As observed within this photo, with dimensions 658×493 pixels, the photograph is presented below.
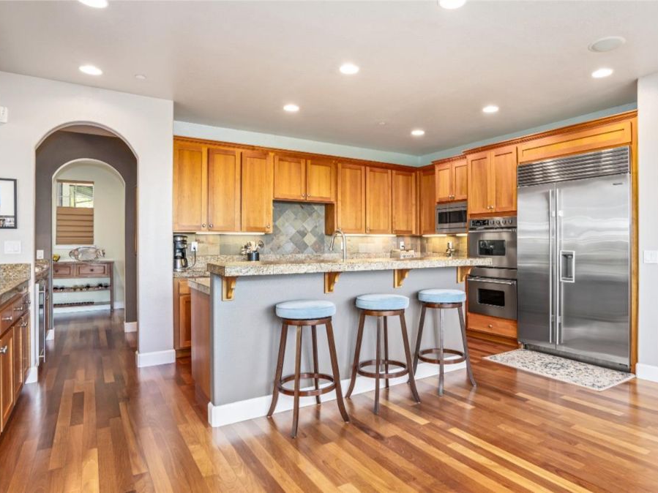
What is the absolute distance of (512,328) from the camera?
16.1 feet

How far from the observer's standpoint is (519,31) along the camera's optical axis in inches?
112

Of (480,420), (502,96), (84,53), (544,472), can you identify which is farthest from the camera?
(502,96)

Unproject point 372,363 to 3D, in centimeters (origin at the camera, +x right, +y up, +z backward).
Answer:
(36, -93, -345)

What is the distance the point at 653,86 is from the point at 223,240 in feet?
15.9

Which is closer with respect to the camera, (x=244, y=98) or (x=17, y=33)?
(x=17, y=33)

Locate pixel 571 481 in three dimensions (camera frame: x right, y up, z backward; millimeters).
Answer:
(1203, -1165, -2053)

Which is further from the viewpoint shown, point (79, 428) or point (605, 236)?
point (605, 236)

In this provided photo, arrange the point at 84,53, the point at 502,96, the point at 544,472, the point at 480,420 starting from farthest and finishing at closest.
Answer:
the point at 502,96 → the point at 84,53 → the point at 480,420 → the point at 544,472

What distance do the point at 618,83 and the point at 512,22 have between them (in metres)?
1.73

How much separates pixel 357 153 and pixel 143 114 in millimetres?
3210

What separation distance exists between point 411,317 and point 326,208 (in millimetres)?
2938

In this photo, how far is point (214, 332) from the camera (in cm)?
299

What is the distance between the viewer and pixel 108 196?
830cm

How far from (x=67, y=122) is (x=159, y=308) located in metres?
1.90

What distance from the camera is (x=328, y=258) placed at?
6350 millimetres

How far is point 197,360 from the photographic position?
3562 millimetres

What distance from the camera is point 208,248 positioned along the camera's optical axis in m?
5.59

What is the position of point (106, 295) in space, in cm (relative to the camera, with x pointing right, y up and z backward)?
(-393, -88, -820)

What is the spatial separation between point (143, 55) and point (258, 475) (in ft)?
10.1

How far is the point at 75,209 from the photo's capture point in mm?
8109

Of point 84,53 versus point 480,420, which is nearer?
point 480,420

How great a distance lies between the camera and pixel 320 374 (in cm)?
310
